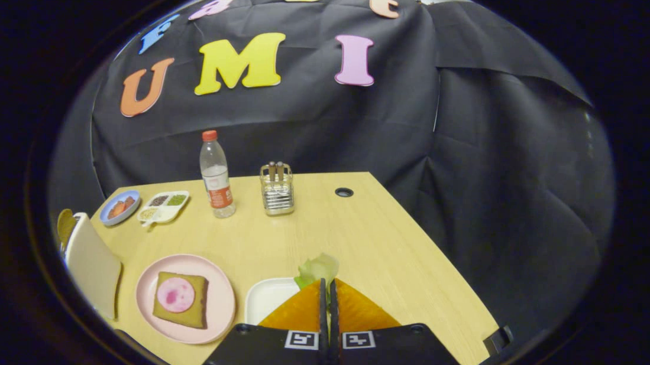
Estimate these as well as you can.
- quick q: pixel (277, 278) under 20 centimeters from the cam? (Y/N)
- N.
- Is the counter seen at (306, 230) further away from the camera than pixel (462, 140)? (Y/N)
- N.
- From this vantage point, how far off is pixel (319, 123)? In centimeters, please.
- Approx. 75.1 centimeters.
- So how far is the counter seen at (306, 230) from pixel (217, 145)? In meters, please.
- Approx. 0.295 meters.
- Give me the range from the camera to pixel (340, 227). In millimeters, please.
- Approx. 419 millimeters.
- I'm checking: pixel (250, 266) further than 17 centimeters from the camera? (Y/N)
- Y.
